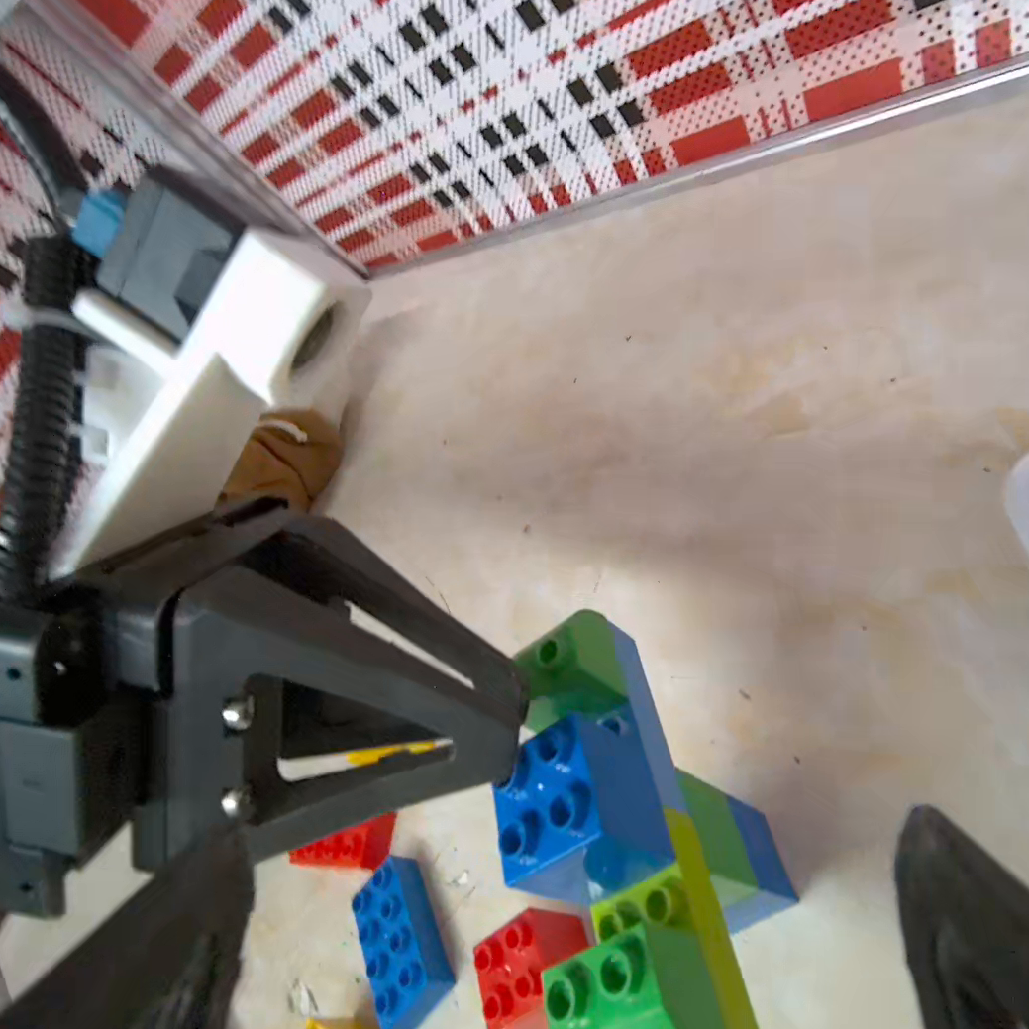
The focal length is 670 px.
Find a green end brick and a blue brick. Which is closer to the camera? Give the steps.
Green end brick: at (634, 1016), depth ≈ 14.2 cm
Blue brick: at (396, 925), depth ≈ 32.5 cm
Compare the depths: 14.2 < 32.5
Closer to the camera: green end brick
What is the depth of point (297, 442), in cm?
59.1
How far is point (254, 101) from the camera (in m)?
0.690
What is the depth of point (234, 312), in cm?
14.2
